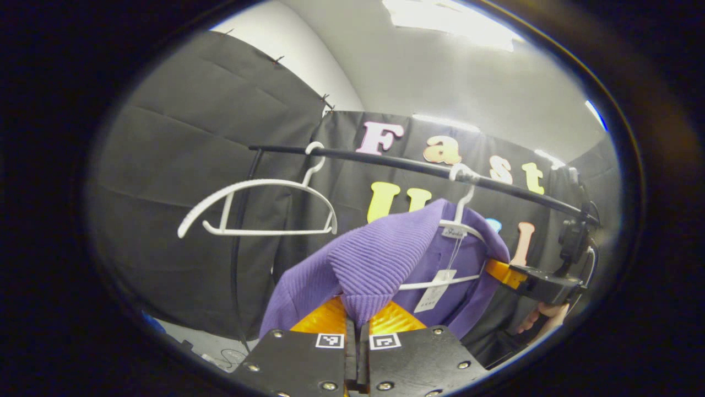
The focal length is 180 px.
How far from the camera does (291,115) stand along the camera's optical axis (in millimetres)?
1016

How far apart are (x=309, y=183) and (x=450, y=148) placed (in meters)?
0.916

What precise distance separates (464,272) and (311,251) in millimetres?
870

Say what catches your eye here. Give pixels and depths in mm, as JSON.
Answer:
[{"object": "rail", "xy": [418, 166], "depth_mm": 250}]

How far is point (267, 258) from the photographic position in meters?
0.976

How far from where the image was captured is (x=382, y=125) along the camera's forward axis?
3.598 feet

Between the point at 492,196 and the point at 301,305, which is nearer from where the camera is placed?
the point at 301,305

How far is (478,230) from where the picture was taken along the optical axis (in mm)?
225

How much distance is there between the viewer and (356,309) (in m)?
0.093

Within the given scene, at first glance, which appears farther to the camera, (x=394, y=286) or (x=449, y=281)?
(x=449, y=281)

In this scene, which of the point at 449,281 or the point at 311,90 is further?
the point at 311,90

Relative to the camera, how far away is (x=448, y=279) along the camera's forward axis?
22.4 cm

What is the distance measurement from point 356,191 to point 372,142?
38.8 centimetres

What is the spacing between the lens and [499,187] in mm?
199

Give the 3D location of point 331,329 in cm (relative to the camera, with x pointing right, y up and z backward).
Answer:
(-1.2, -8.5, -7.6)

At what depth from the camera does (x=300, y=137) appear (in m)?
1.116

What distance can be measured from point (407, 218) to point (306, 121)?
124.4cm

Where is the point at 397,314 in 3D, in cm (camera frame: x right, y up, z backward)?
(3.1, -8.9, -9.4)
